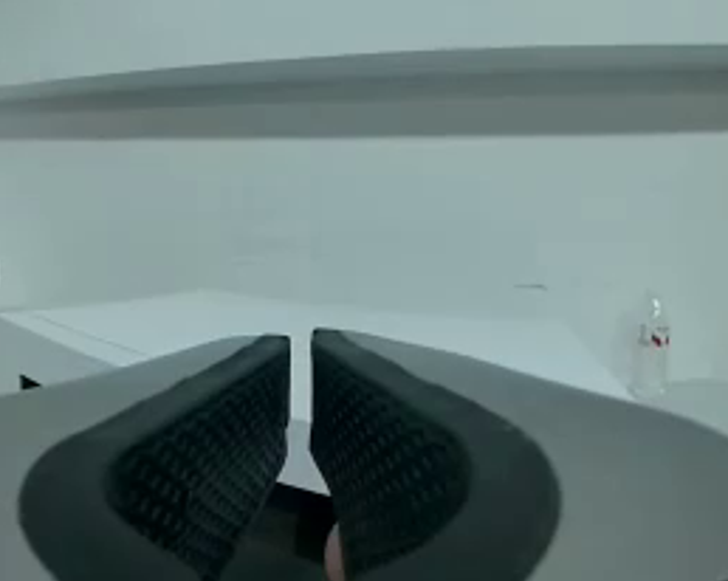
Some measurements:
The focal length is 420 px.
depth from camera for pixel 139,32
Roughly 858 millimetres.

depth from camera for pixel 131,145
Roughly 1052 millimetres.

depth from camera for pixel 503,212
Roughly 921 millimetres.

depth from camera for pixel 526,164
Roughly 900 millimetres.

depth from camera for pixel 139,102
Roughly 1031 millimetres.

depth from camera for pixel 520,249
Roughly 928 millimetres.

